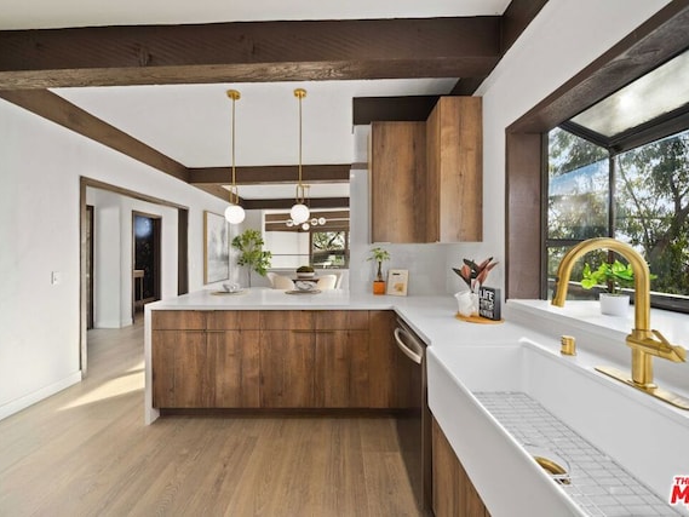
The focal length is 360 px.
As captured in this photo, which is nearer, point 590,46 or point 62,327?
point 590,46

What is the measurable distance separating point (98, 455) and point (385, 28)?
3.04 metres

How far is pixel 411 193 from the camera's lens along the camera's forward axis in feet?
9.15

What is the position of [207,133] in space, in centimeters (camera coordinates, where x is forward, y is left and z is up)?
(410, 159, 144)

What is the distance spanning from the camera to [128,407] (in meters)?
2.78

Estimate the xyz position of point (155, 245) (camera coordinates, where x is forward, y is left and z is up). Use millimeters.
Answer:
(6178, 3301, 231)

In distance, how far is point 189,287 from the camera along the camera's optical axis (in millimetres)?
6173

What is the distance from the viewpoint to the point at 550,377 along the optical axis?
1.25 m

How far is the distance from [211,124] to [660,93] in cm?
364

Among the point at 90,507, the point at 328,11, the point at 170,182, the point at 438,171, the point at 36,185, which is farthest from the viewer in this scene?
the point at 170,182

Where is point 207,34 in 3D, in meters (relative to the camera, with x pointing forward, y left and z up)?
(2.11, 0.81, 1.33)

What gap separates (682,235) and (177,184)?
18.8ft

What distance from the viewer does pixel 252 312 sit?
256 cm

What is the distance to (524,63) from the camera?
1.91 meters

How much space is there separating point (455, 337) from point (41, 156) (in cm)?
359

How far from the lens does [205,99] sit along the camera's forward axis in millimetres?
3184

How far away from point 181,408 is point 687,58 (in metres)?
3.34

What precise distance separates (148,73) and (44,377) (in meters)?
2.64

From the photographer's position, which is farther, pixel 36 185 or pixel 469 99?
pixel 36 185

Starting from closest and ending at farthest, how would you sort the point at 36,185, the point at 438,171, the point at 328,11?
the point at 328,11
the point at 438,171
the point at 36,185

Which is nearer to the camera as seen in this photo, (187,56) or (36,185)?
(187,56)

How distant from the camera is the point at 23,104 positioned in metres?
2.78

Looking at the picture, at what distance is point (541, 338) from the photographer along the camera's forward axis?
5.03 ft
